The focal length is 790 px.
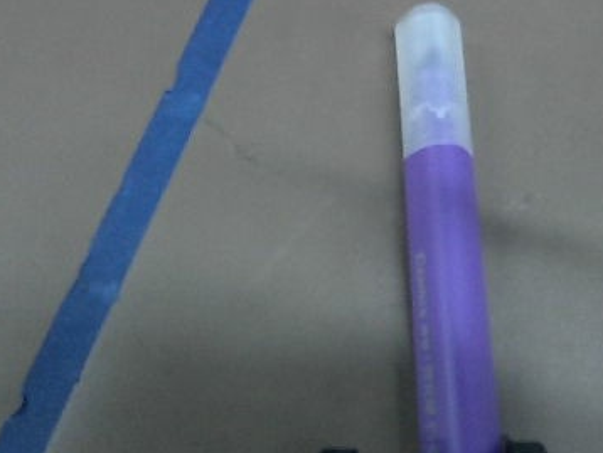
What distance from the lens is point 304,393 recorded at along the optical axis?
167mm

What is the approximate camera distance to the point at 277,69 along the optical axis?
0.614 ft

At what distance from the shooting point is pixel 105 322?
0.565 feet

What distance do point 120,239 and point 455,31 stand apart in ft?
0.295

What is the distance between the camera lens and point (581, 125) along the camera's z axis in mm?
182

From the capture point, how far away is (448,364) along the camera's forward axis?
0.150 metres

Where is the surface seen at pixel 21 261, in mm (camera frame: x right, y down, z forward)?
(-60, 8, 176)

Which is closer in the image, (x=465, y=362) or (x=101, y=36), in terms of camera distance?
(x=465, y=362)

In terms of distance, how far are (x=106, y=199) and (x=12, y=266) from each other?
0.080ft

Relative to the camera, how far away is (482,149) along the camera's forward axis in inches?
7.10

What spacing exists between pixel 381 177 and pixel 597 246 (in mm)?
51

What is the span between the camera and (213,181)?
0.590 feet

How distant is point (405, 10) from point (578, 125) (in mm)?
50

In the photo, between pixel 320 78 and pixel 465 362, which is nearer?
pixel 465 362

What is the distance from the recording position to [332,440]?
163 mm

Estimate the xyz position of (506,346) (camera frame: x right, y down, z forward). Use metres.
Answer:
(0.044, 0.026, 0.167)

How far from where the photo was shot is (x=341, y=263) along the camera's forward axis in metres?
0.174

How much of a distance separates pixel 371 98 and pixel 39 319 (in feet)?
0.289

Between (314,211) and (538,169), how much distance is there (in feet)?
0.173

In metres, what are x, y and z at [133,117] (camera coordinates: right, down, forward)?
(-0.038, -0.025, 0.185)

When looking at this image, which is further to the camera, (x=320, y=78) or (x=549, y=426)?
(x=320, y=78)
